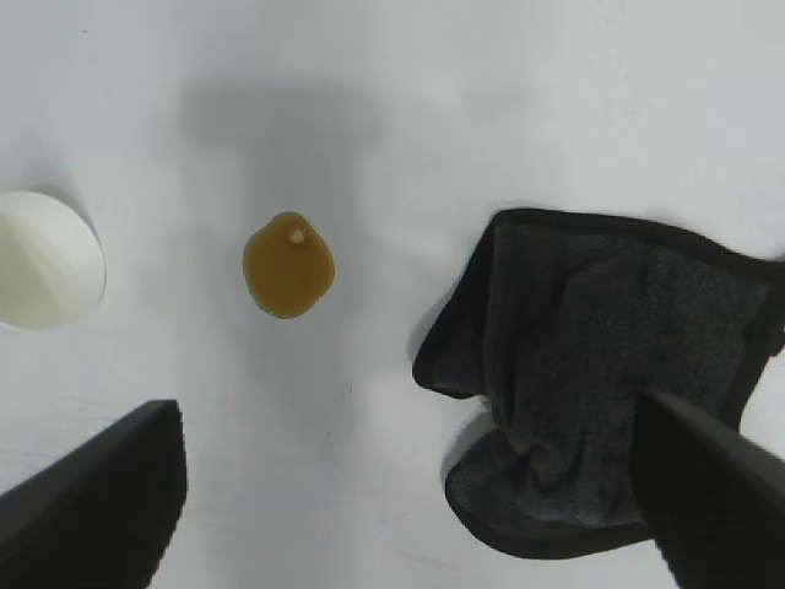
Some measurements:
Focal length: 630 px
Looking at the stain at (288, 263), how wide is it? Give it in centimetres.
4.1 centimetres.

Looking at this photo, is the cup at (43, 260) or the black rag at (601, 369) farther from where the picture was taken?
The cup.

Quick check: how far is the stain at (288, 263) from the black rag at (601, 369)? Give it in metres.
0.137 metres.

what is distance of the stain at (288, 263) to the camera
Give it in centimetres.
27.5 centimetres.

